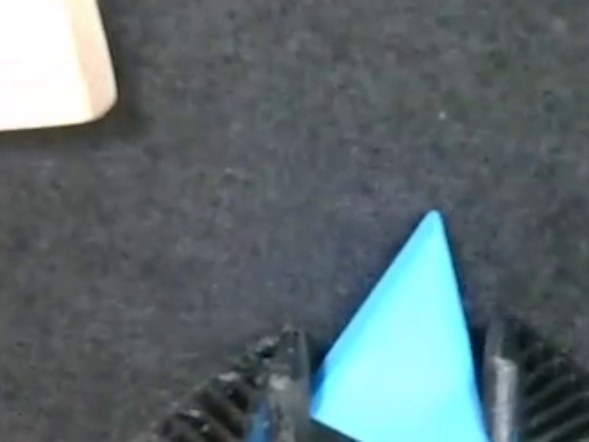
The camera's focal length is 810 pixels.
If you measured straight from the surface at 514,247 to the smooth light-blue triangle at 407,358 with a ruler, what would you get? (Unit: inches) About 0.9in, straight-line.
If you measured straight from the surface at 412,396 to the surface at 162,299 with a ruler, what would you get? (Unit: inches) About 1.5in, straight-line.
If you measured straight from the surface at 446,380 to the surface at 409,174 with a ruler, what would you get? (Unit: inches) About 1.2in, straight-line.
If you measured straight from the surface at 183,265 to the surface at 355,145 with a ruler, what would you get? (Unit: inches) About 1.2in, straight-line.
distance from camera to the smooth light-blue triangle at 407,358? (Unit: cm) 11.4cm from the camera.
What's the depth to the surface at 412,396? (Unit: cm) It's roughly 11.6cm from the lens.
